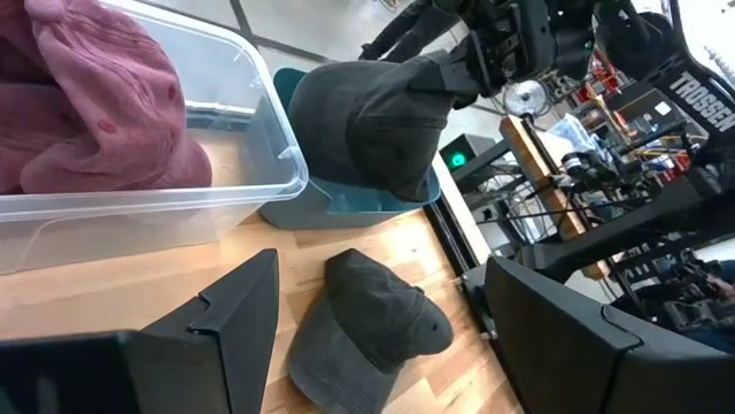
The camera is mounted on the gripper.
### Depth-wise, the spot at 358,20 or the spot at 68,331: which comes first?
The spot at 68,331.

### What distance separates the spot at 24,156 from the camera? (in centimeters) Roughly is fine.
Somewhere near 22 cm.

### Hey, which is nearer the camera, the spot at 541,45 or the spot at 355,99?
Should be the spot at 541,45.

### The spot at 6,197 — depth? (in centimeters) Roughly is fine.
It's roughly 19 cm from the lens.

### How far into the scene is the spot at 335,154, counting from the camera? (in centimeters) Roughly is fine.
The spot at 335,154 sits about 48 cm away.

